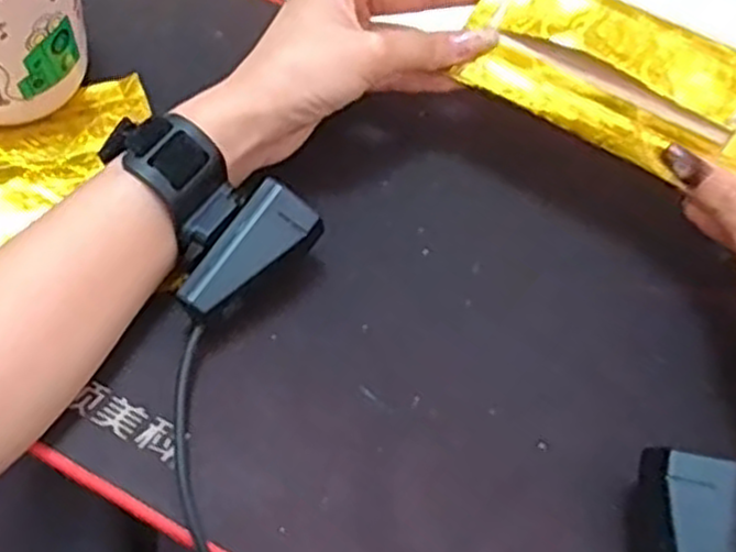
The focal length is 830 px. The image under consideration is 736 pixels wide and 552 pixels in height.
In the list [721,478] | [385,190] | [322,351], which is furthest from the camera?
[385,190]

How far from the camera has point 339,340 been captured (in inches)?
15.45

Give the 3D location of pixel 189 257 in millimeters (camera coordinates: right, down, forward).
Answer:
(-80, -8, 364)

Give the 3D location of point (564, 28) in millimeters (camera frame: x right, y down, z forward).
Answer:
(82, -110, 405)

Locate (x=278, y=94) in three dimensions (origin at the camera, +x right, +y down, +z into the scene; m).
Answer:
(-0.041, -0.081, 0.371)

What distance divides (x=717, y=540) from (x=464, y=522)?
3.42 inches

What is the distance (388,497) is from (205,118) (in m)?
0.182

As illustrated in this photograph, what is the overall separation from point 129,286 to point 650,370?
0.234 meters

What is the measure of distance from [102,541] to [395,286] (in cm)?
20.3

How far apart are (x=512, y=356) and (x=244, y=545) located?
0.149 m

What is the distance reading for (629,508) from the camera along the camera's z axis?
37.6cm

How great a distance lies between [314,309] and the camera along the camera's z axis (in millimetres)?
397

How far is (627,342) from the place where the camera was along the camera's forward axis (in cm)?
41.6

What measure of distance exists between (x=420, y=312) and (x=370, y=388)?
1.84 inches

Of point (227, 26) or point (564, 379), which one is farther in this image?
point (227, 26)

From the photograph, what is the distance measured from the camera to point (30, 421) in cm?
32.2

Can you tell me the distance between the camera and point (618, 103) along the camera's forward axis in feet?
1.323

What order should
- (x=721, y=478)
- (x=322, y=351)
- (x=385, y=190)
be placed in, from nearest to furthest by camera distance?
(x=721, y=478)
(x=322, y=351)
(x=385, y=190)

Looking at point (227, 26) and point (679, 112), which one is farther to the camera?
point (227, 26)

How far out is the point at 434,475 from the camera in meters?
0.370

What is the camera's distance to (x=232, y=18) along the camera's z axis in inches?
18.73

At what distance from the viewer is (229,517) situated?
34.3 cm

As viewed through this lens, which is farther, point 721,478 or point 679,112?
point 679,112
